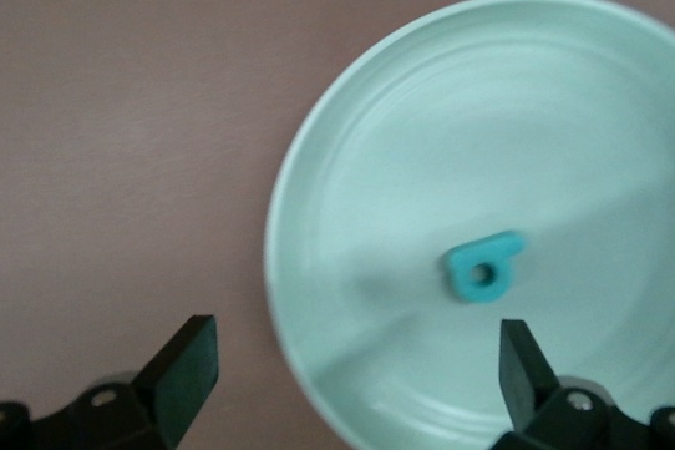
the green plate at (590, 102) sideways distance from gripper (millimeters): right: 93
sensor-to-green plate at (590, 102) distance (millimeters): 200
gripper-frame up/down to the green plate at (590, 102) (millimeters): up: 76
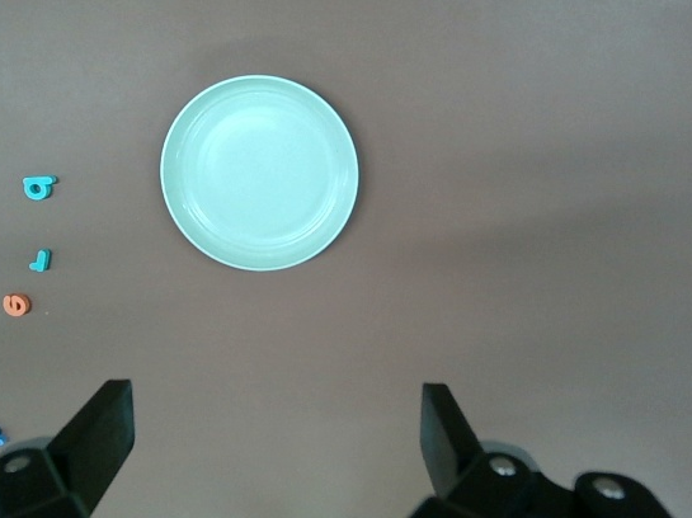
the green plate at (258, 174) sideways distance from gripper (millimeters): left: 44
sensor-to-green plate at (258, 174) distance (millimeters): 514
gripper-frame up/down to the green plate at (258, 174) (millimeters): up: 61
